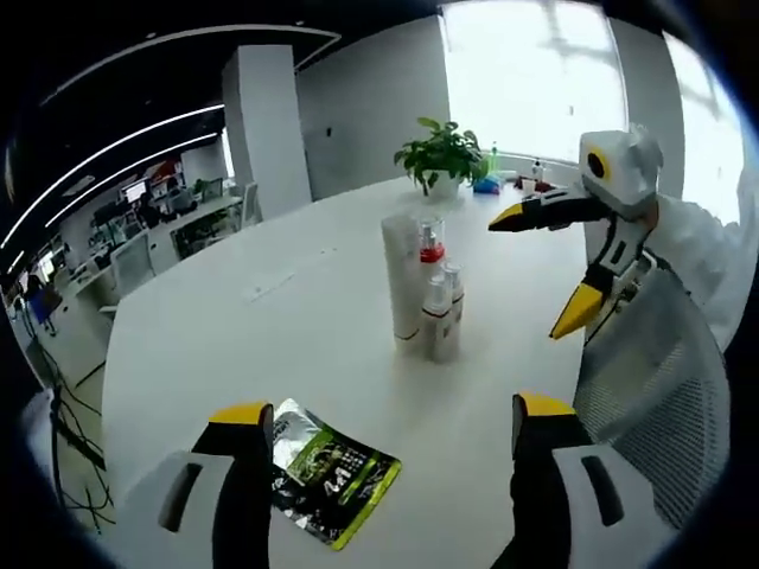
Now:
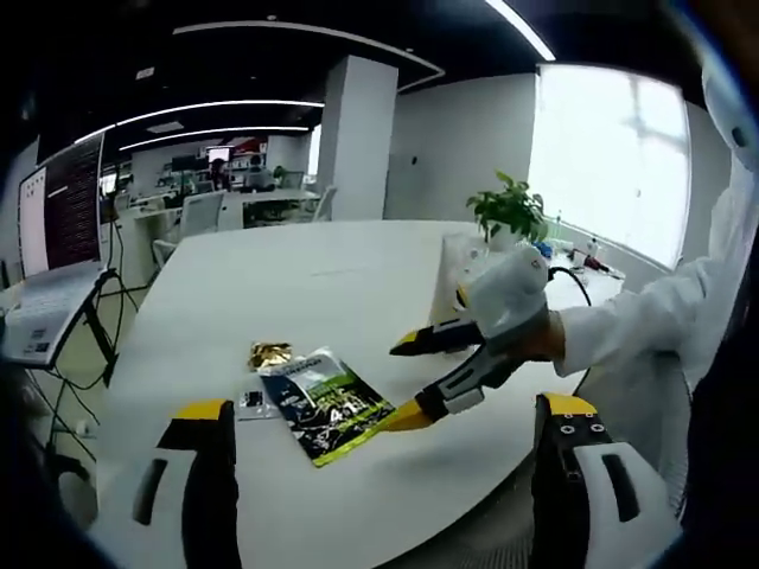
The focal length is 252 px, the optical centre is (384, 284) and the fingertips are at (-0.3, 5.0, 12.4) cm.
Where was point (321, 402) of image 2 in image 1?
[309, 477]
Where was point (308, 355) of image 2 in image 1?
[274, 418]
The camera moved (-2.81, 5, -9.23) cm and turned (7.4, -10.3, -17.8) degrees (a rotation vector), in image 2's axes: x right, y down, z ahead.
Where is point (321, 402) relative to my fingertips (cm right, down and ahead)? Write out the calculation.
Match in image 1: (309, 477)
Lens distortion: too large to triangulate
Depth ≈ 27.6 cm
Right of the camera ≈ -7.7 cm
Down from the camera ≈ 14.4 cm
From the fingertips = (right, down, depth) - fingertips = (-7.7, 14.4, 27.6) - (-0.3, 5.0, 12.4) = (-7.4, 9.4, 15.2) cm
If I closed now, would that point be between the fingertips? no
